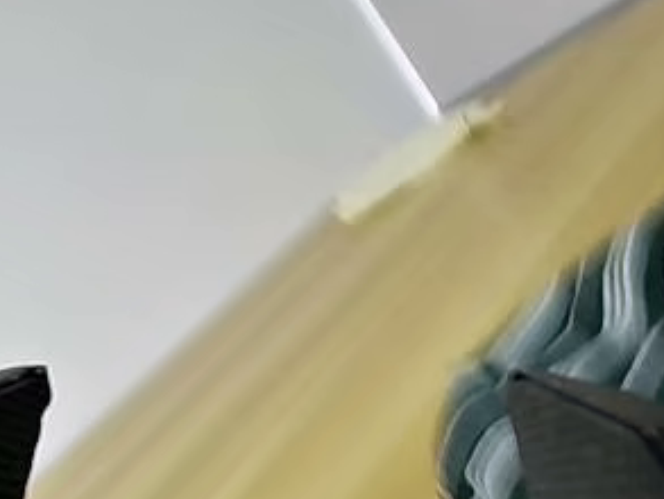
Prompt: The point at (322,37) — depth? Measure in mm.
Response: 975 mm

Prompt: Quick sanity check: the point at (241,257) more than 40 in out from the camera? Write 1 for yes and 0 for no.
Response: 0

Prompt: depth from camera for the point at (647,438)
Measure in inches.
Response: 2.8 in

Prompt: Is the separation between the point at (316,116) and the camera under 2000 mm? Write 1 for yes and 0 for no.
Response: 1

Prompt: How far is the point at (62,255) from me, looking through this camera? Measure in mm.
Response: 703 mm

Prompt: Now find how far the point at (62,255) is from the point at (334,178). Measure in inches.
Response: 15.1 in

